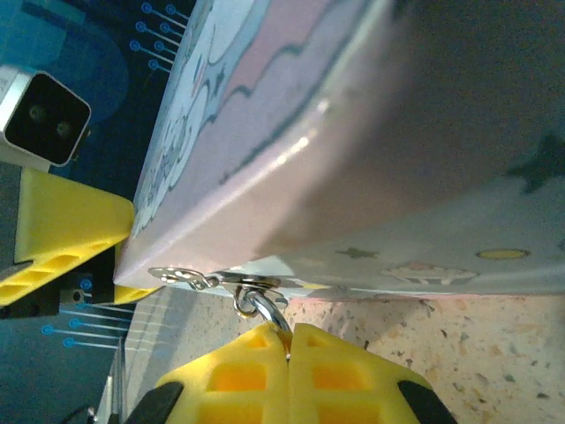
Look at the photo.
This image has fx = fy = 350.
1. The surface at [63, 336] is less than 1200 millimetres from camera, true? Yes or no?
yes
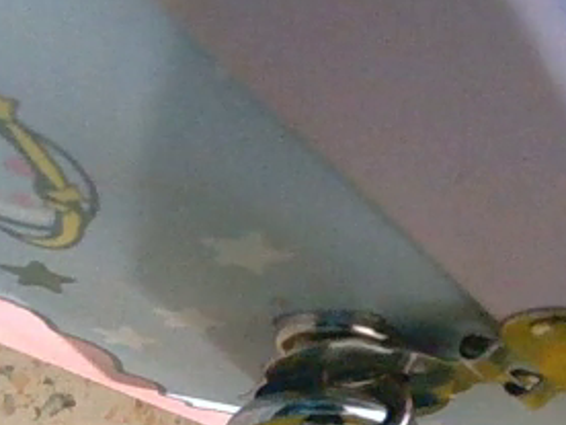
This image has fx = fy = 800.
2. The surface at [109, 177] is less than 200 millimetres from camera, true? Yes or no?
yes
